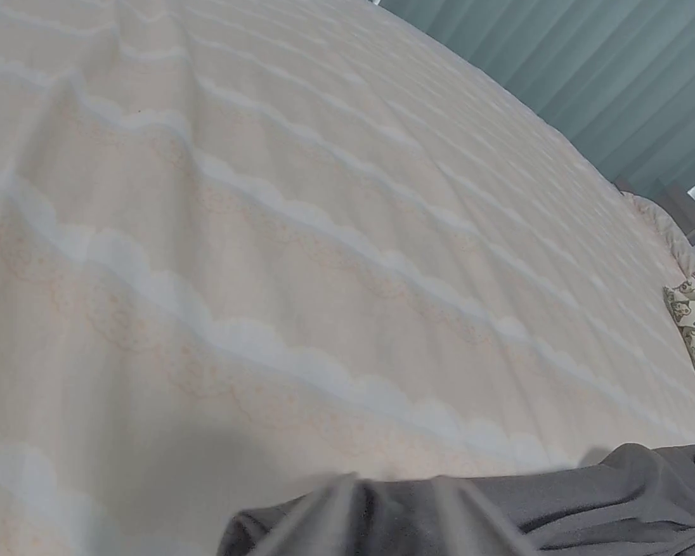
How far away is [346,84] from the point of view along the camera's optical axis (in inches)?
12.31

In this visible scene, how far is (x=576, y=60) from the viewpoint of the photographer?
107.1 cm

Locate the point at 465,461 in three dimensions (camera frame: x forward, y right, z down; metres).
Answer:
(0.125, 0.051, 0.081)

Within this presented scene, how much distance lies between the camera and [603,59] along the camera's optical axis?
3.357ft

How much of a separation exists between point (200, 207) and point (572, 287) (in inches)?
12.46

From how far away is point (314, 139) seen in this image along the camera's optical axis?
0.223m

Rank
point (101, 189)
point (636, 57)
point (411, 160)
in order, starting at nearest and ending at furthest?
point (101, 189) < point (411, 160) < point (636, 57)

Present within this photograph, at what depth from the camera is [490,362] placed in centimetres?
16.8

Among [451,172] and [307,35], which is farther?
[307,35]

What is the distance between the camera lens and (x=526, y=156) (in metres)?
0.482

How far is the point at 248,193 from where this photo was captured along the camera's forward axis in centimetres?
16.7

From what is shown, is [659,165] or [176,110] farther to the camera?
[659,165]

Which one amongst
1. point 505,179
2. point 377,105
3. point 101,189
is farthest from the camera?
point 505,179

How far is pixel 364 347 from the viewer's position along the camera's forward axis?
0.464ft

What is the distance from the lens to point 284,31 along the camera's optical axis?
350mm

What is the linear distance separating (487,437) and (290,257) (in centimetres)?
12.8

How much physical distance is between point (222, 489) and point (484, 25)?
1625 mm

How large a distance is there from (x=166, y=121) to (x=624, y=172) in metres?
1.997

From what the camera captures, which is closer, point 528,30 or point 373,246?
point 373,246

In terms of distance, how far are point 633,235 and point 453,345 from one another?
0.859 meters

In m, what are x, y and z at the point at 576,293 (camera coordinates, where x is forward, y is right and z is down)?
(0.272, 0.221, 0.011)

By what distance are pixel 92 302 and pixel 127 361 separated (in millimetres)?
26

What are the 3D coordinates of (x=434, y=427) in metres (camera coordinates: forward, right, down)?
(0.130, 0.037, 0.065)
